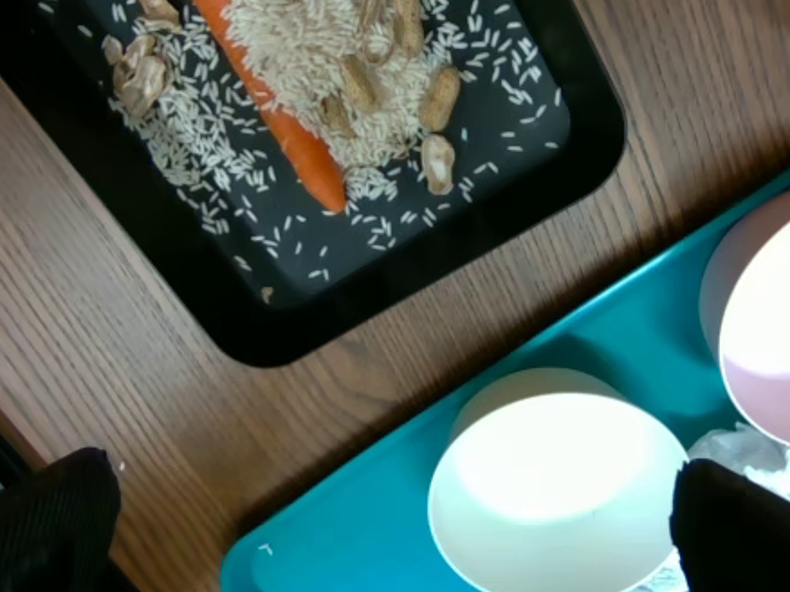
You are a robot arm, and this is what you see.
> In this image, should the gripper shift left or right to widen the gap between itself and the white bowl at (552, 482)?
Left
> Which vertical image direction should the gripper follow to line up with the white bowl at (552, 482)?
Down
